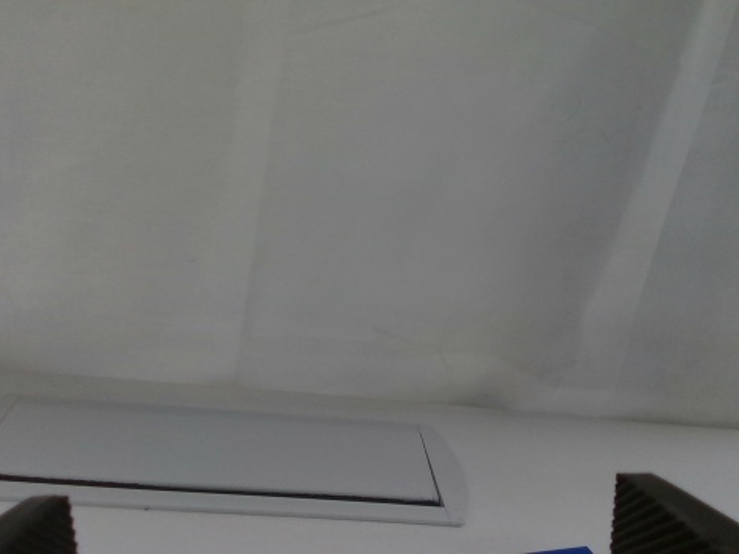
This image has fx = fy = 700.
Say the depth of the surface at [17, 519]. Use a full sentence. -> From the look of it, the surface at [17, 519] is 9.2cm from the camera.
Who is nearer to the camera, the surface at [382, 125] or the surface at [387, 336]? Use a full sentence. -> Measured from the camera, the closer of the surface at [382, 125] and the surface at [387, 336] is the surface at [382, 125].
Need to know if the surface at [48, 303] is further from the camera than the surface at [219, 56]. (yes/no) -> yes
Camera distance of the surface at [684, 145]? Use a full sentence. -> The distance from the camera to the surface at [684, 145] is 52.5cm.
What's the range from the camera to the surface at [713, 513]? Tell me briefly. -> From the lens, the surface at [713, 513] is about 9.2cm away.
